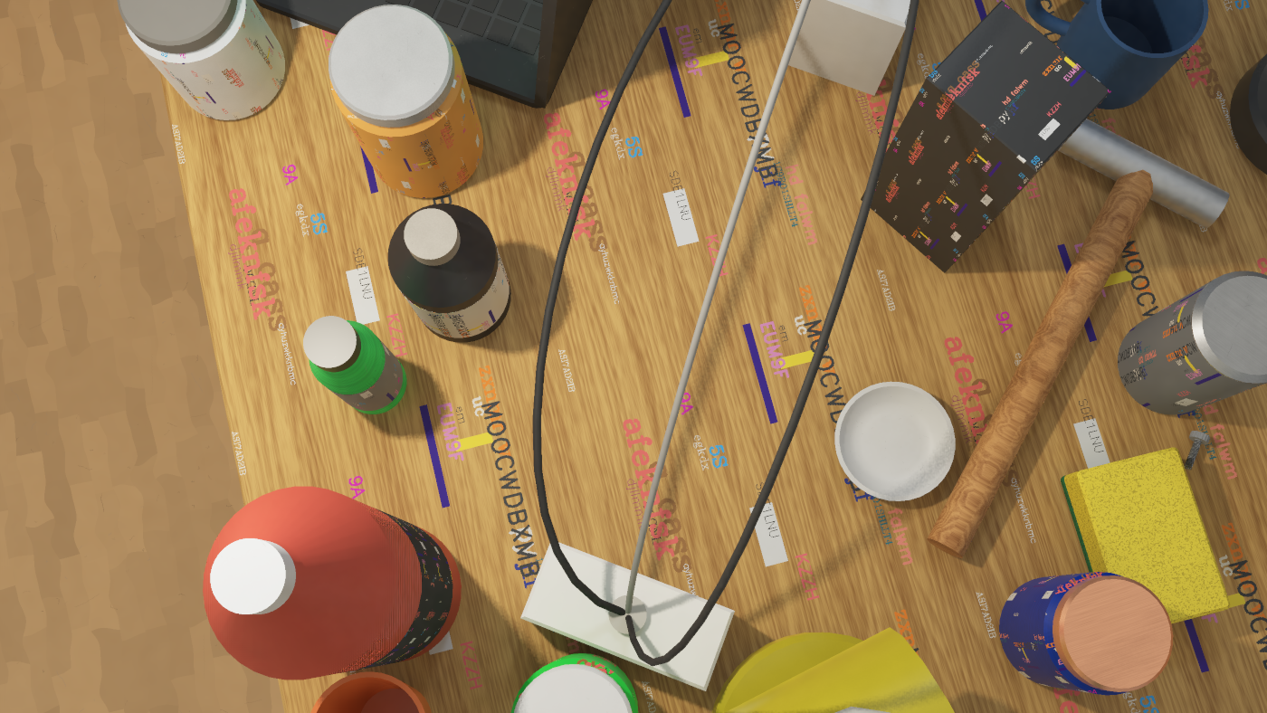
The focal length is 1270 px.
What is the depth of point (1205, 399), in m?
0.77
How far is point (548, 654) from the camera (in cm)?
80.3
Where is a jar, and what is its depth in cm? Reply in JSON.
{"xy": [1087, 632], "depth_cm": 69.3}
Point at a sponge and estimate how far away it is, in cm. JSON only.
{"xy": [1147, 530], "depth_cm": 78.4}
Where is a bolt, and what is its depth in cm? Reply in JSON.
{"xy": [1195, 447], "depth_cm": 82.1}
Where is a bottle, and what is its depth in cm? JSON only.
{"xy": [355, 365], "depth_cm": 73.1}
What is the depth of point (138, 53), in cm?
159.8
